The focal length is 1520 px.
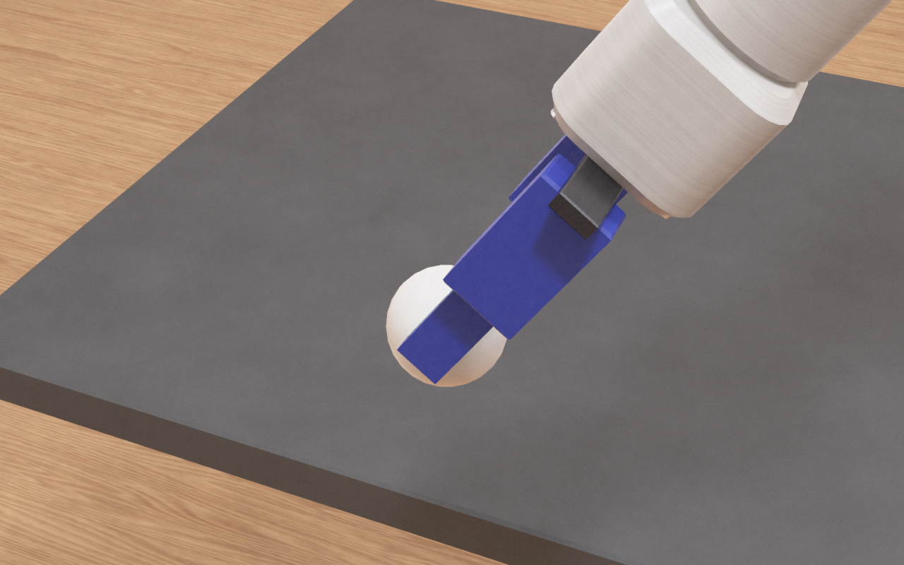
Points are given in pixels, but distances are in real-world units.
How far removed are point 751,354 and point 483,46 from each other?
16.32 inches

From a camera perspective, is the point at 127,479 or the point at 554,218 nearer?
the point at 554,218

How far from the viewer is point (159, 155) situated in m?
2.390

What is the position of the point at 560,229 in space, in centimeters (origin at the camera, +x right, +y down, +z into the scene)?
(3.0, -1.5, 42.3)

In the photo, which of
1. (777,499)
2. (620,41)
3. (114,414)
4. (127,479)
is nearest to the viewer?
(620,41)

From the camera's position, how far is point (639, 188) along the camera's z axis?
42.0 centimetres

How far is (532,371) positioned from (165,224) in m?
0.276

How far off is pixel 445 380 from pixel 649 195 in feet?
0.341

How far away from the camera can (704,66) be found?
0.399 m

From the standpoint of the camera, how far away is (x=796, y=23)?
39.3 centimetres

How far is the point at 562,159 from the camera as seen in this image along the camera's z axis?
429 mm

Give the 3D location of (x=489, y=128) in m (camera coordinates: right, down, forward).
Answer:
(0.027, -0.108, 1.073)

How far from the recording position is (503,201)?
0.995 metres

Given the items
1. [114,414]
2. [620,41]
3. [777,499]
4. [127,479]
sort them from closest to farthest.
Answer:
[620,41] < [777,499] < [114,414] < [127,479]

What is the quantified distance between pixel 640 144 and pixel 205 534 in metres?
1.371

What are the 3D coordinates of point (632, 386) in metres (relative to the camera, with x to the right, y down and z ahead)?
(0.099, 0.057, 0.837)

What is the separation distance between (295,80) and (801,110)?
37.1 cm

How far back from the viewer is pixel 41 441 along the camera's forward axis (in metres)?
1.840

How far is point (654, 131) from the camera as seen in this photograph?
0.411m

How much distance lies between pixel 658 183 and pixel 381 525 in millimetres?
1337

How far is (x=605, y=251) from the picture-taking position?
94.6cm

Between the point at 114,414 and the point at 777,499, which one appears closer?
the point at 777,499

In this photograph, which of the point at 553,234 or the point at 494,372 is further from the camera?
the point at 494,372
